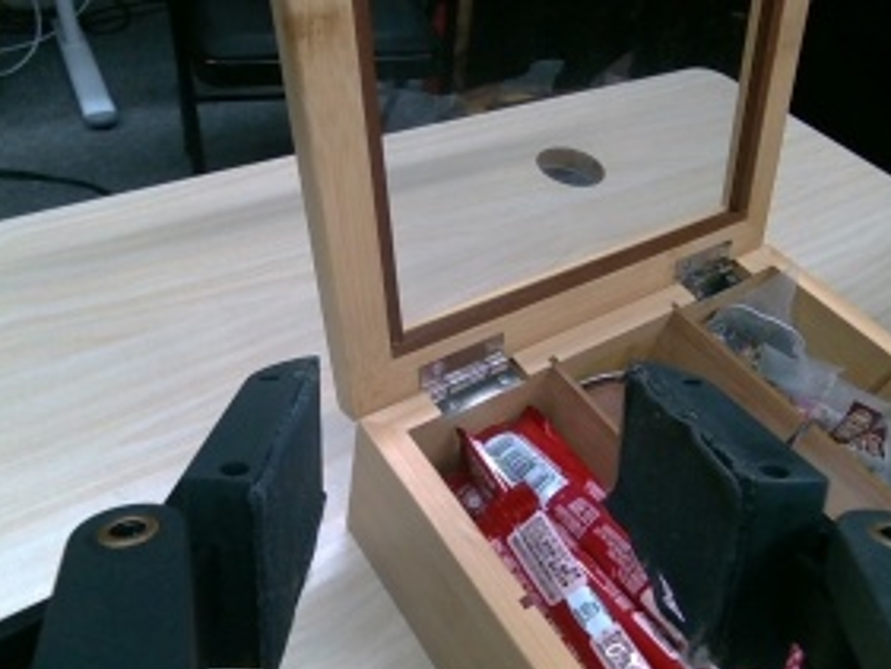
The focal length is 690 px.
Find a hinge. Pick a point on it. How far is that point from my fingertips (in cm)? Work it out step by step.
Where the fingertips would meet: pixel (473, 426), depth ≈ 11.4 cm
Hinge: pixel (474, 372), depth ≈ 25.2 cm
Forward = object depth - fingertip depth = 25.2 - 11.4 = 13.8 cm
Right of the fingertips ≈ 1.2 cm
Down from the fingertips ≈ -1.1 cm
Straight-line distance = √(forward² + right² + down²) = √(13.8² + 1.2² + (-1.1)²) = 13.9 cm
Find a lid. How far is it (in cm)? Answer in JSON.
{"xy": [502, 220], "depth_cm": 24.5}
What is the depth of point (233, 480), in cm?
7.2
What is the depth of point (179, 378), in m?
0.33
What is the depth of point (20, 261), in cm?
36.5
